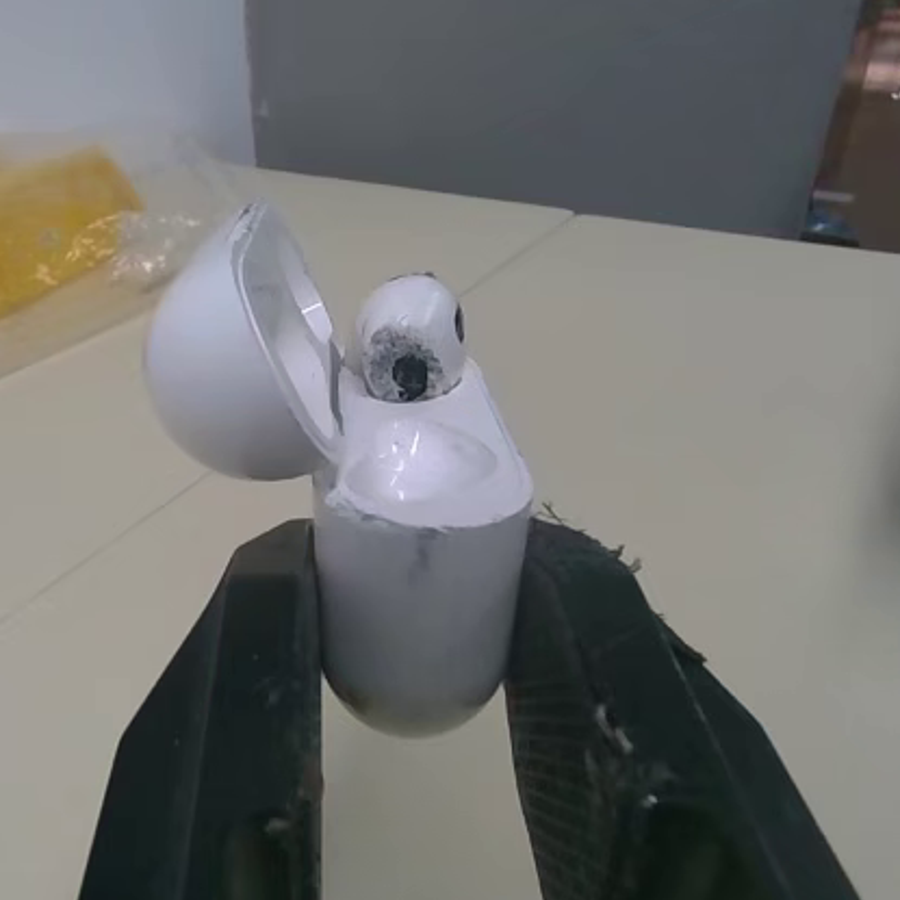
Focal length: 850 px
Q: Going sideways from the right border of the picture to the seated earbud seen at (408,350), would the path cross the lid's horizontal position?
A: no
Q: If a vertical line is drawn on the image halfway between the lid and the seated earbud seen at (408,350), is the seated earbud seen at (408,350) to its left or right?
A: right
